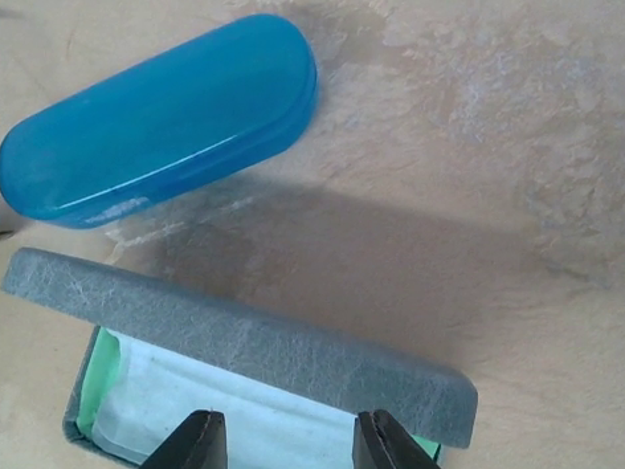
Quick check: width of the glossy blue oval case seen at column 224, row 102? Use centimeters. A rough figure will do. ~6 centimeters
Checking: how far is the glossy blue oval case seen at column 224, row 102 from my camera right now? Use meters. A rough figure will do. ~0.22 meters
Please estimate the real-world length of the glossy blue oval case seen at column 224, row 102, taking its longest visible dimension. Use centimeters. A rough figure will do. ~16 centimeters
